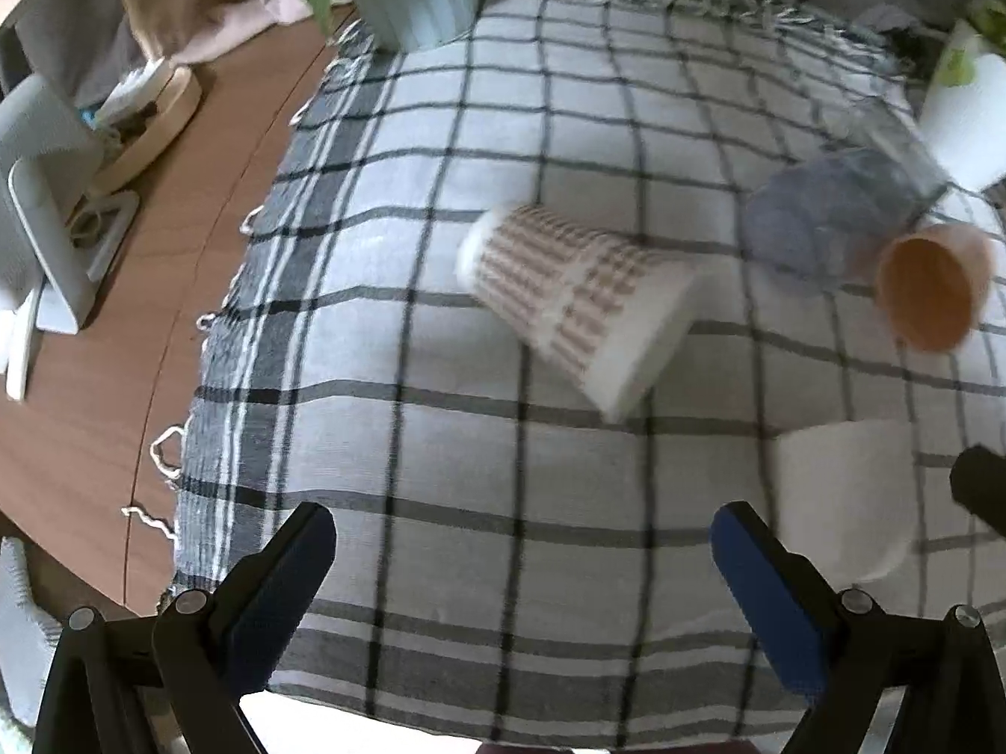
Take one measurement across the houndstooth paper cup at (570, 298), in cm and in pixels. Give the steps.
Real size ≈ 5.8 cm
Edges: (528, 344), (625, 239)
Size in the image = √((625 − 528)² + (344 − 239)²) = 143 px
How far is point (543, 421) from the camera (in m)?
0.21
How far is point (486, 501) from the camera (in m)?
0.20
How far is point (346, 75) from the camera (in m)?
0.31
